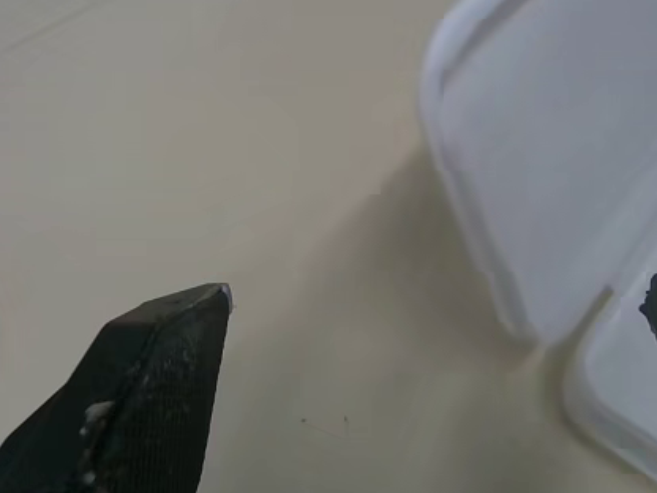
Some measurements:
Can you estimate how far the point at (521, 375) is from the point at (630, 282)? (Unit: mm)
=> 40 mm
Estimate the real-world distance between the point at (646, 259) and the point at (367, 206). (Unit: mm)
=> 83 mm
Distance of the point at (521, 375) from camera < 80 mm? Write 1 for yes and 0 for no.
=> 0
